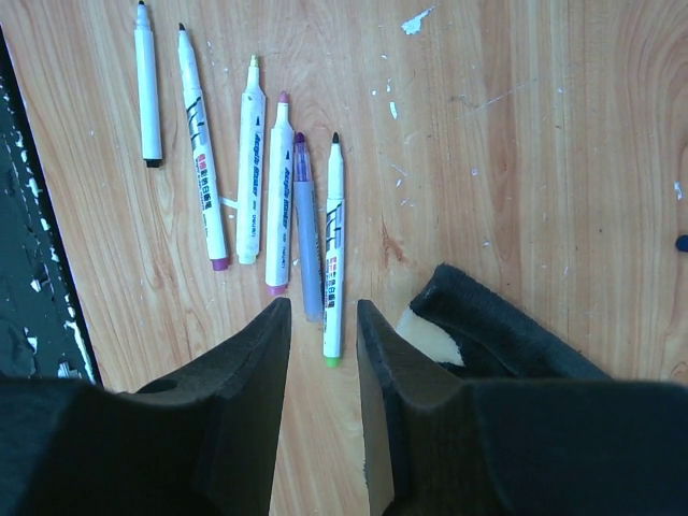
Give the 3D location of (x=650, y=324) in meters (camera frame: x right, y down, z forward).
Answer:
(0.173, 0.038, 0.231)

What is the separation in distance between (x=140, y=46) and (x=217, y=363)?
20.3 centimetres

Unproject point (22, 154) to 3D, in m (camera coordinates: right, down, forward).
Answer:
(-0.192, -0.061, 0.249)

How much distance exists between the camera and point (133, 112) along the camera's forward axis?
23.5 centimetres

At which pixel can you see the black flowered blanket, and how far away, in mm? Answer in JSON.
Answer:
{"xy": [495, 333], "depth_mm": 220}

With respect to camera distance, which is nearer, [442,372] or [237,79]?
[442,372]

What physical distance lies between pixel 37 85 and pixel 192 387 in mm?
253

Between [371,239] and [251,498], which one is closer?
[251,498]

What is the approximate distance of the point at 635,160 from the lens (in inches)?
8.35

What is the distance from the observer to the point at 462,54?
209 mm

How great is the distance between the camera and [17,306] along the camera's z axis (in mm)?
274

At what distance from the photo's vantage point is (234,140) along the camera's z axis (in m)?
0.23

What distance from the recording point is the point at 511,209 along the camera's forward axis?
0.23 metres

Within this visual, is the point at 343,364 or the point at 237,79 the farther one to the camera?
the point at 343,364

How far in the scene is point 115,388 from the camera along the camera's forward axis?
0.28 meters

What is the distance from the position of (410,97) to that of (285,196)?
0.274ft

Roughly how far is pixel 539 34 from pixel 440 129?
6.4 centimetres

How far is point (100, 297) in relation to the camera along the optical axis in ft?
0.87
